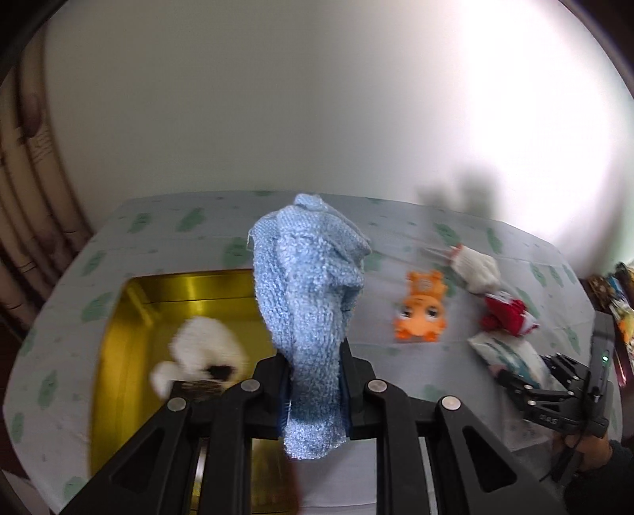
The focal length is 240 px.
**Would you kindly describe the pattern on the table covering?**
The pale table covering has scattered green, leaf-like patches on it.

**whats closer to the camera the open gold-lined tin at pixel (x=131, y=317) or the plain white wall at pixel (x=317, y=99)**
The open gold-lined tin.

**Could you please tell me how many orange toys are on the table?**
One orange toy

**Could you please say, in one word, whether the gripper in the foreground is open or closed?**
Closed

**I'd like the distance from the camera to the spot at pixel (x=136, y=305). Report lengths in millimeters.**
236 millimetres.

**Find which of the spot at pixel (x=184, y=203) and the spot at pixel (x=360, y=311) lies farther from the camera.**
The spot at pixel (x=184, y=203).

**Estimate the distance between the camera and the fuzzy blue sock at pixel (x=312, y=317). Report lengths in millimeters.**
79 millimetres.

